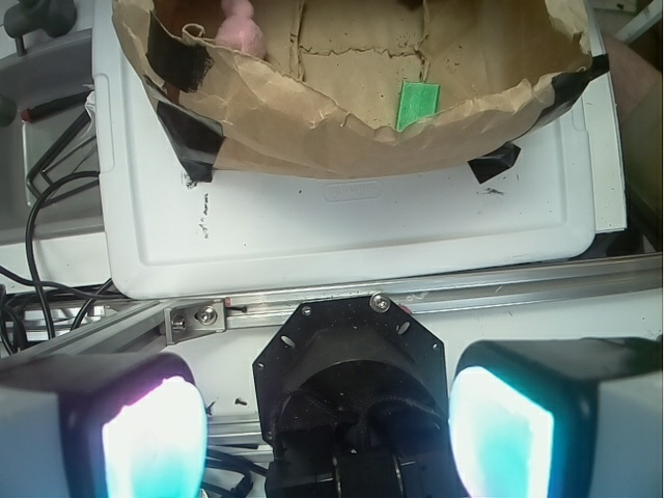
**Question:** How far do you reckon the spot at 416,21 is from the spot at 279,62? Give it in cm.
**Answer:** 12.4

**Question:** Checking: how far is the white tray at pixel 342,233 from my camera right now? Give it in cm.
**Answer:** 27.4

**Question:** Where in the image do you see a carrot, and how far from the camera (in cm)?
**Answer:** Not in the image.

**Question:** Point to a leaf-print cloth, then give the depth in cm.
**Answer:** Not in the image.

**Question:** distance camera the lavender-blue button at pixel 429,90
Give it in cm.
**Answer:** Not in view.

**Question:** Where along the depth axis is the spot at 53,255, counting from the camera? Give it in cm.
**Answer:** 27.2

